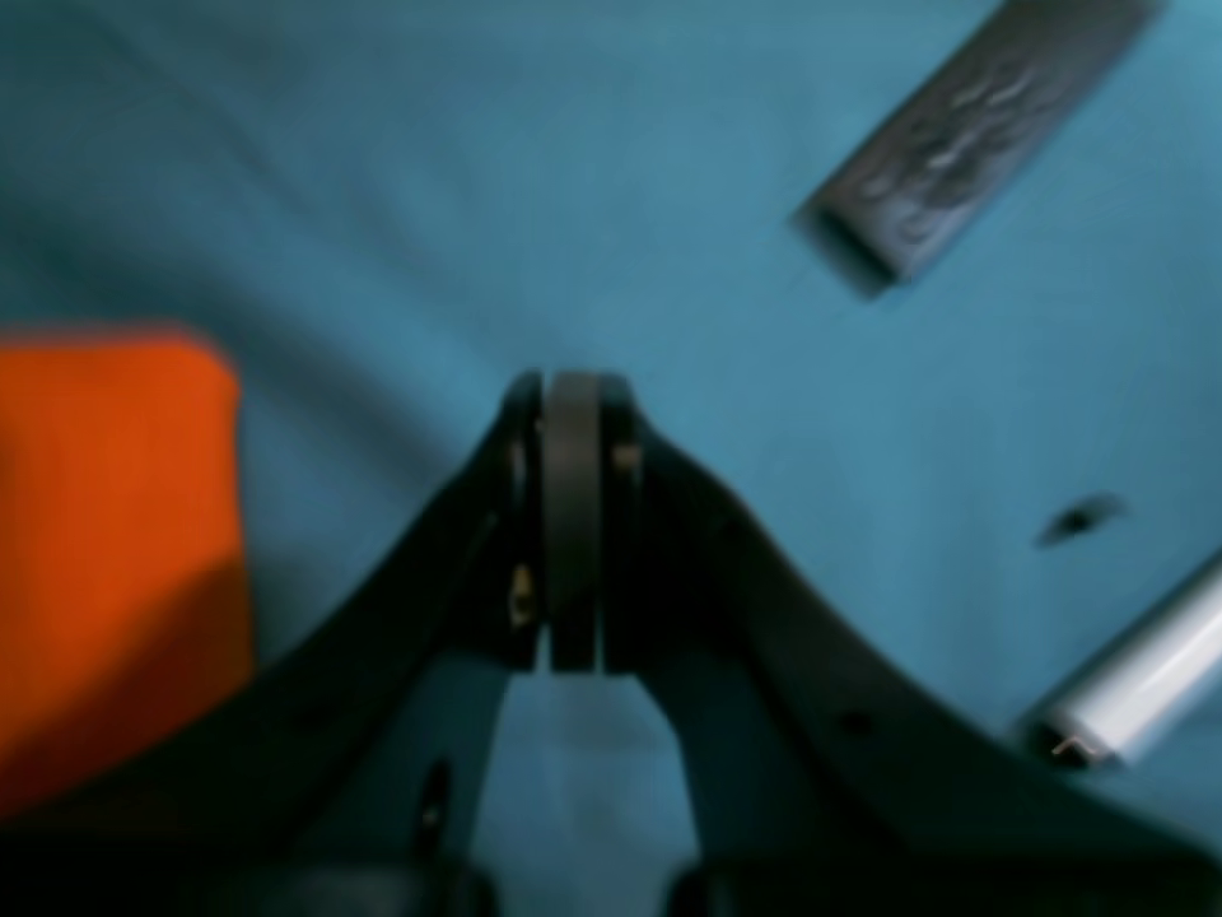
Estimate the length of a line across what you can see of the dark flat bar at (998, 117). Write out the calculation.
Actual span ≈ 4.3 cm
Endpoints: (943, 63), (1037, 155)
Span in the image = √((1037 - 943)² + (155 - 63)²) = 132 px
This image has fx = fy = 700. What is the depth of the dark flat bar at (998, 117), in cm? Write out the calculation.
Depth = focal length × actual span / span in the image = 700 × 4.3 / 132 = 22.8 cm
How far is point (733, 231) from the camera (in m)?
0.22
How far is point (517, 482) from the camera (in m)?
0.09
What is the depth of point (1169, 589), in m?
0.22
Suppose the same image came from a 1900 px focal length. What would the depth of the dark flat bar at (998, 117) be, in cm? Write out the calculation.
Depth = focal length × actual span / span in the image = 1900 × 4.3 / 132 = 61.9 cm
